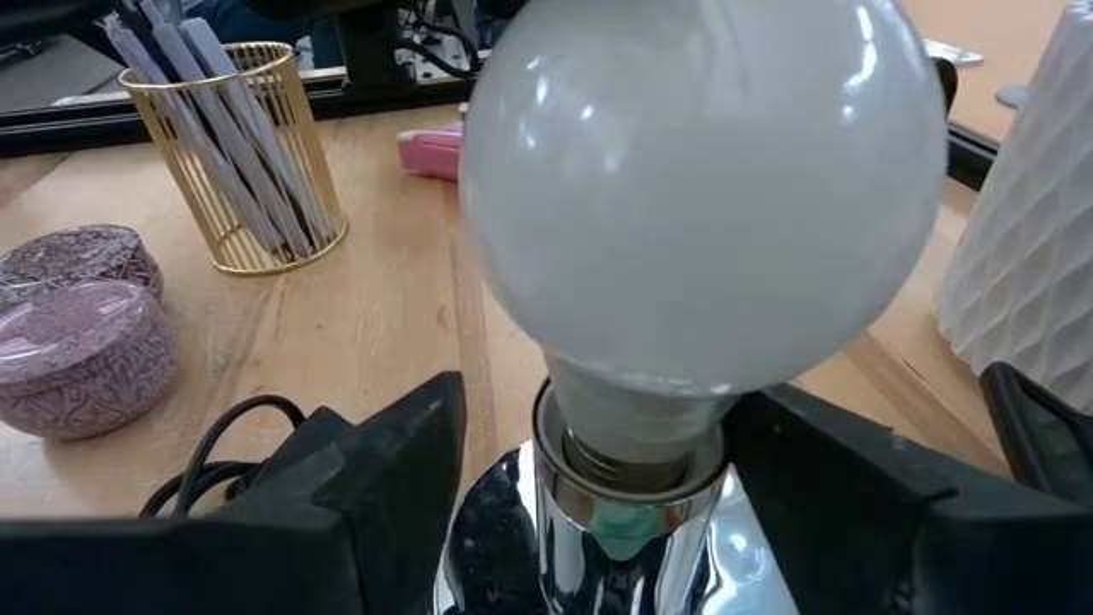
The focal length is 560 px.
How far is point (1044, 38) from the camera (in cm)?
58.3
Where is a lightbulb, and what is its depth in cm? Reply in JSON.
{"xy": [701, 204], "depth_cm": 5.4}
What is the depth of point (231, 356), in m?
0.249
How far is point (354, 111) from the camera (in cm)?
50.1
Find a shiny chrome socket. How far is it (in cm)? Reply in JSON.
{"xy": [641, 538], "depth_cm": 10.3}
